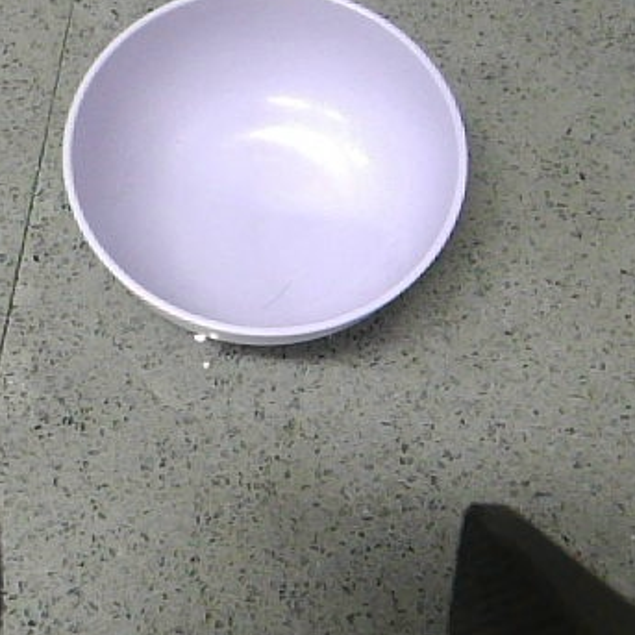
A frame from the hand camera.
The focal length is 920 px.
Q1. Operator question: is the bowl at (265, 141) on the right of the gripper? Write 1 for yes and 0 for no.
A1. 1

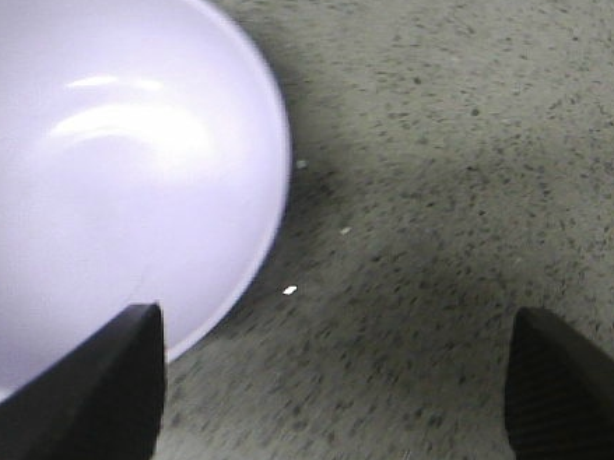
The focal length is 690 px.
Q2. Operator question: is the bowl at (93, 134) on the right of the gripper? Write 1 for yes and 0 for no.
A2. 0

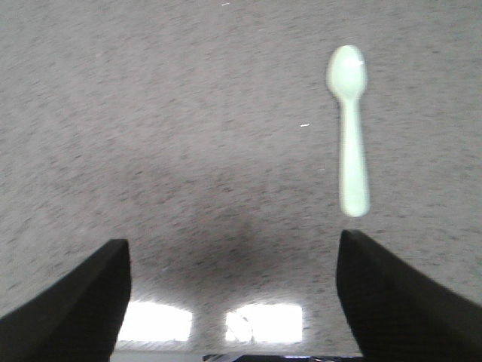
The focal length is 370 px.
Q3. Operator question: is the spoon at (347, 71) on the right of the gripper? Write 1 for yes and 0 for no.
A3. 1

